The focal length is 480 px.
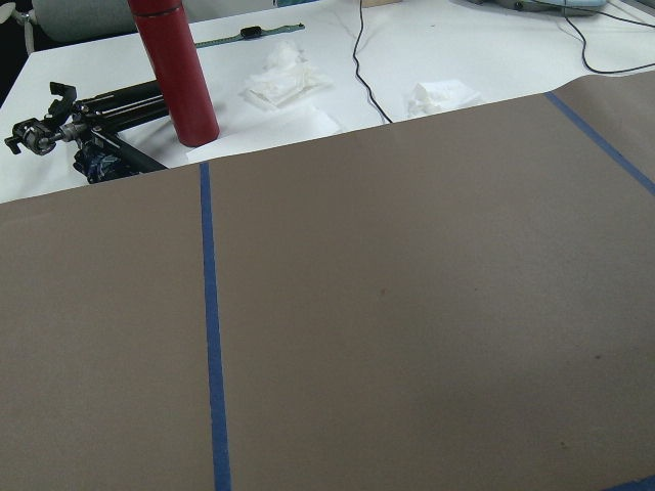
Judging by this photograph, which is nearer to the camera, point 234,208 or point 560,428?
point 560,428

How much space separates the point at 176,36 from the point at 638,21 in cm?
82.7

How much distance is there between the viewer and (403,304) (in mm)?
369

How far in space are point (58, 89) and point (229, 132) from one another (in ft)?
0.800

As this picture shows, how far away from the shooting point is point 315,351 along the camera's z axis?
0.347m

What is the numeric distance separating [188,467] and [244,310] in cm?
12.1

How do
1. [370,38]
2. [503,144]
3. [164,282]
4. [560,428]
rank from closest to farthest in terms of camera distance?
1. [560,428]
2. [164,282]
3. [503,144]
4. [370,38]

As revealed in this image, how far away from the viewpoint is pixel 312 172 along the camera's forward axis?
489 mm

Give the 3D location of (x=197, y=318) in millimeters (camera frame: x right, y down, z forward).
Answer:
(-104, 56, 377)

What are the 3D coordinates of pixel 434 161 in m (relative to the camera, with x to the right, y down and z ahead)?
(0.108, -0.089, 0.485)

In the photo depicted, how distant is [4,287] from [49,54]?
799 millimetres

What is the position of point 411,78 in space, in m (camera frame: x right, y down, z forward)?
(0.142, -0.289, 0.808)

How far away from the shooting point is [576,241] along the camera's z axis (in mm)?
396

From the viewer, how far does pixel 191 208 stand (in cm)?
46.9

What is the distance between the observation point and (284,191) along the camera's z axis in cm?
47.3

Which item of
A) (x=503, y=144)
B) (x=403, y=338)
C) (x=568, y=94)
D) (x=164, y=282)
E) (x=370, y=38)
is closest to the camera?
(x=403, y=338)

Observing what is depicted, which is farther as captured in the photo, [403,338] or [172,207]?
[172,207]

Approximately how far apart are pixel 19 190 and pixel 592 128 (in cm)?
73.0

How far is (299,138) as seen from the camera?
2.329 ft

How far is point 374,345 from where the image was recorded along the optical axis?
0.347 metres

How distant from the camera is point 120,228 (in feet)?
1.500

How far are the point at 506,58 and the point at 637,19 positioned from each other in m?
0.292

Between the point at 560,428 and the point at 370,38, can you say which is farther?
the point at 370,38
